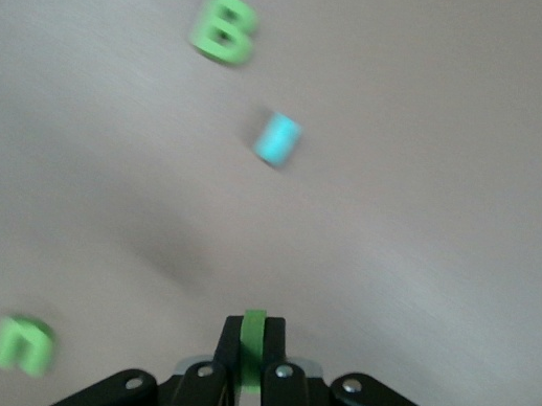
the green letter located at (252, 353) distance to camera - 5 inches
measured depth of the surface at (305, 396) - 4 inches
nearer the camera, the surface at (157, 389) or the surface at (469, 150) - the surface at (157, 389)
